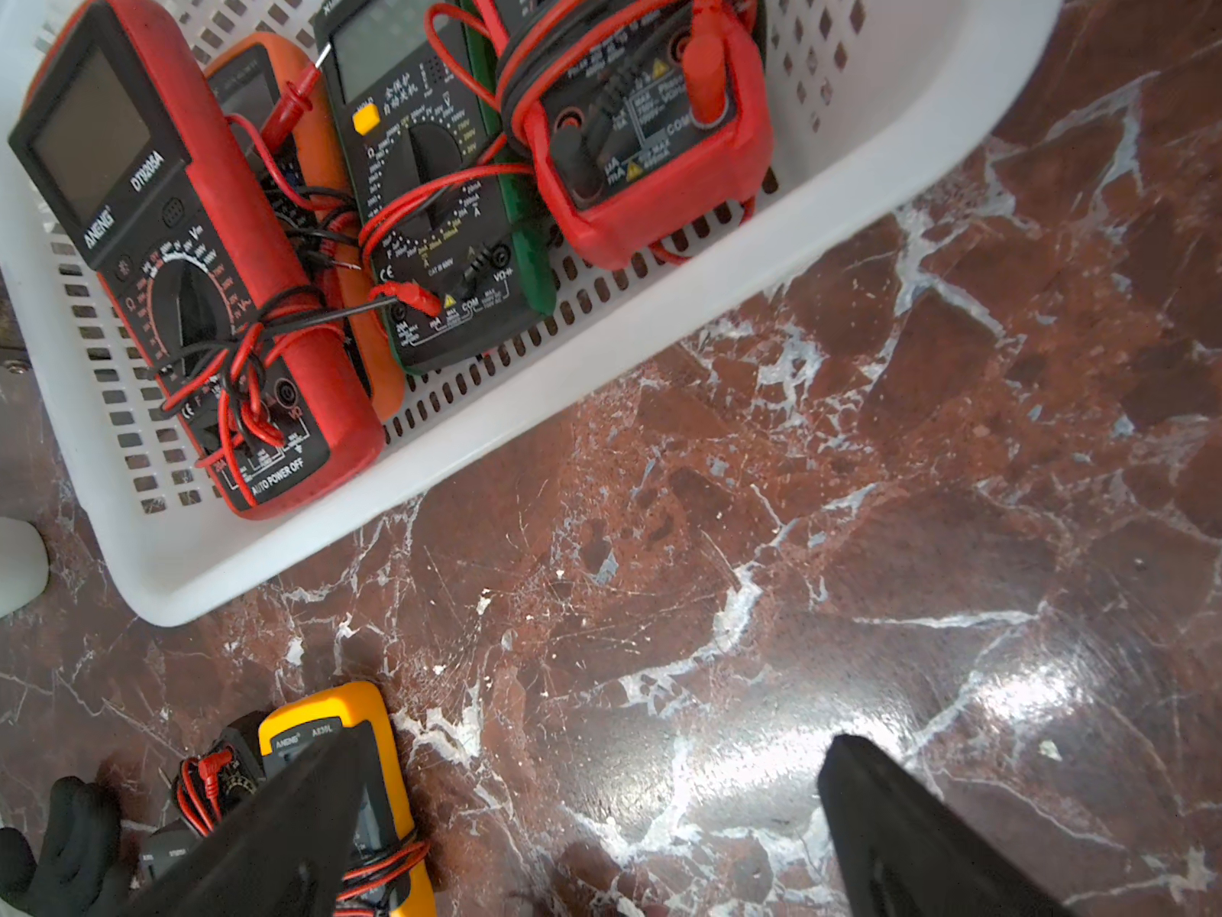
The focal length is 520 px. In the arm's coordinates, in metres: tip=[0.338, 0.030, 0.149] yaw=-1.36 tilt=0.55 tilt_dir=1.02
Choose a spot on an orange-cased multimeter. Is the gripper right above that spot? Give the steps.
Orange-cased multimeter: at (250, 74)
Going straight down, the gripper lands at: (724, 557)
Error right in the image ~ -0.212 m
Error up in the image ~ 0.203 m
Image right, in the arm's axes = (cos(yaw), sin(yaw)) = (cos(-1.36), sin(-1.36)) = (0.209, -0.978)
Image up, in the arm's axes = (-sin(yaw), cos(yaw)) = (0.978, 0.209)
Move = error right * image right + error up * image up = -0.212 * (0.209, -0.978) + 0.203 * (0.978, 0.209) = (0.154, 0.250) m
New position = tip + move = (0.338, 0.030) + (0.154, 0.250) = (0.492, 0.280) m
Distance to move = sqrt(0.154**2 + 0.250**2) = 0.294 m
Lined up (within 0.02 m)? 0.294 >= 0.02, so no
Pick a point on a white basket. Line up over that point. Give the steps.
White basket: at (851, 84)
Going straight down, the gripper lands at: (724, 557)
Error right in the image ~ 0.040 m
Error up in the image ~ 0.146 m
Image right, in the arm's axes = (cos(yaw), sin(yaw)) = (cos(-1.36), sin(-1.36)) = (0.209, -0.978)
Image up, in the arm's axes = (-sin(yaw), cos(yaw)) = (0.978, 0.209)
Move = error right * image right + error up * image up = 0.040 * (0.209, -0.978) + 0.146 * (0.978, 0.209) = (0.151, -0.009) m
New position = tip + move = (0.338, 0.030) + (0.151, -0.009) = (0.489, 0.021) m
Distance to move = sqrt(0.151**2 + (-0.009)**2) = 0.151 m
Lined up already (within 0.02 m)? 0.151 >= 0.02, so no
